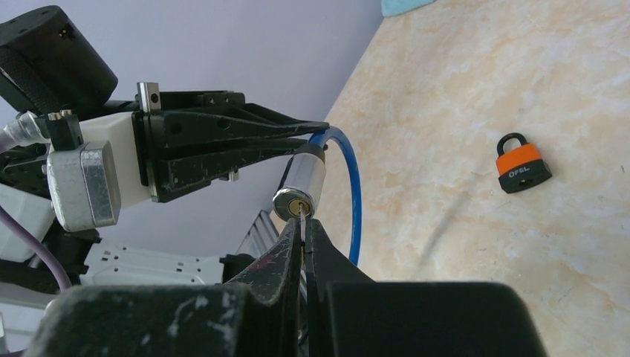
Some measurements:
Is point x=62, y=39 nearer the camera than point x=147, y=25, or is it the reverse?
Point x=62, y=39.
Distance of point x=189, y=246 from camera < 120 cm? Yes or no?
Yes.
Give me the depth of point x=300, y=163. I need it in centimetres.
~18.7 cm.
closer one? point x=32, y=204 / point x=22, y=36
Point x=22, y=36.
What is the depth value of point x=561, y=195? I need it in centimetres.
~31.7 cm.
